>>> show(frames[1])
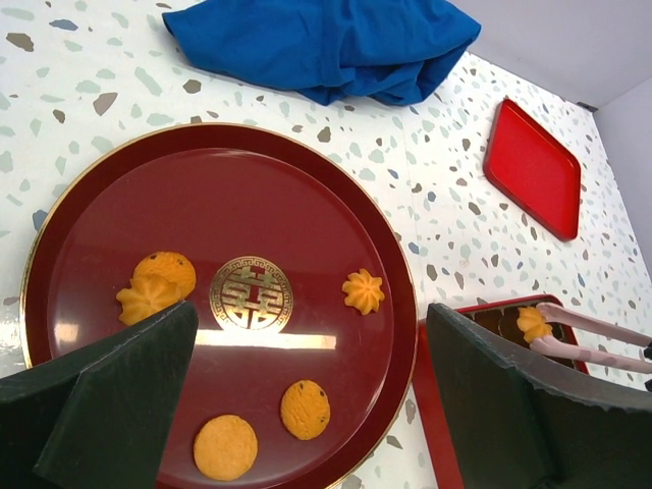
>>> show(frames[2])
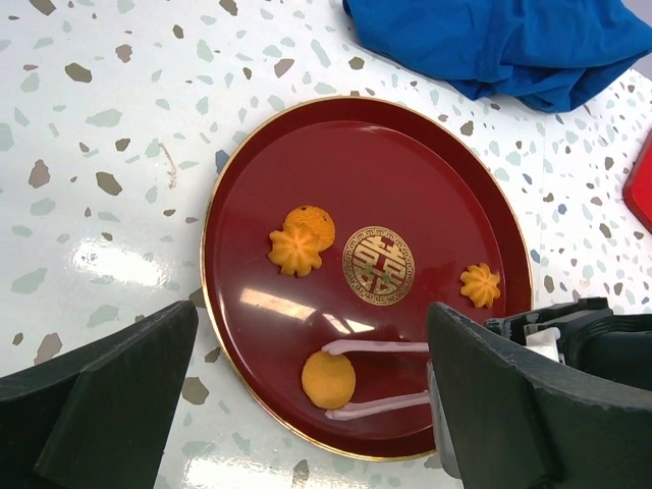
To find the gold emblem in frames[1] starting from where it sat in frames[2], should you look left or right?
left

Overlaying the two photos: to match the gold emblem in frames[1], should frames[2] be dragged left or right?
left

